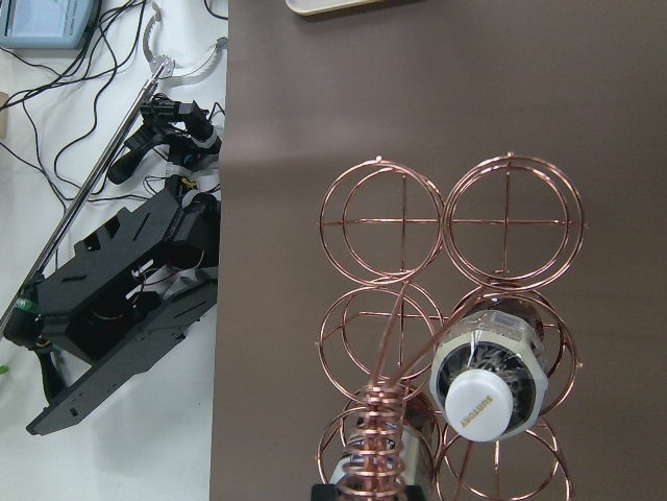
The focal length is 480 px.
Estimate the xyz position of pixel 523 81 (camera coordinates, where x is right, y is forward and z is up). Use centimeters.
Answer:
(22.5, 57.4, 20.3)

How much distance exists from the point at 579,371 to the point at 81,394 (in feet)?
2.222

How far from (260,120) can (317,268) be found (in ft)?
0.738

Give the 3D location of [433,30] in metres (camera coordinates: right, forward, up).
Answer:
(0.125, 0.612, 0.281)

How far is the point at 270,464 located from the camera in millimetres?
641

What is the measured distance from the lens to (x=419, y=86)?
61.2 cm

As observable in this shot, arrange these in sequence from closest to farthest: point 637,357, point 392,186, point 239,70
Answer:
point 637,357 → point 392,186 → point 239,70

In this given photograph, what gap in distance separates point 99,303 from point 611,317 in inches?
27.24

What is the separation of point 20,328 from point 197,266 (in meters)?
0.319

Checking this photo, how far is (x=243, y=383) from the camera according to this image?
2.165 ft

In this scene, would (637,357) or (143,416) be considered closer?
(637,357)

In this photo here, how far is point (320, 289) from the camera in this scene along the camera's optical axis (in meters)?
0.635

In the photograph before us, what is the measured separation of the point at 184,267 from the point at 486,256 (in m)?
0.454

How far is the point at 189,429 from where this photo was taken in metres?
0.798

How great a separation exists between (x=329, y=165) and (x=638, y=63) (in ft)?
1.222

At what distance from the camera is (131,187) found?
0.864m

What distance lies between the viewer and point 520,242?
0.563 metres

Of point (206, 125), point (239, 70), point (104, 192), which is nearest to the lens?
point (239, 70)

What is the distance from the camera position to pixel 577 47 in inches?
21.94

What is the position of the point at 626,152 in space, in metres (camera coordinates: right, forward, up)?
(0.324, 0.534, 0.111)

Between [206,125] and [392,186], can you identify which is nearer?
[392,186]

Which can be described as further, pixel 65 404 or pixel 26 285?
pixel 26 285

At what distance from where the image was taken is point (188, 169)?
810 mm
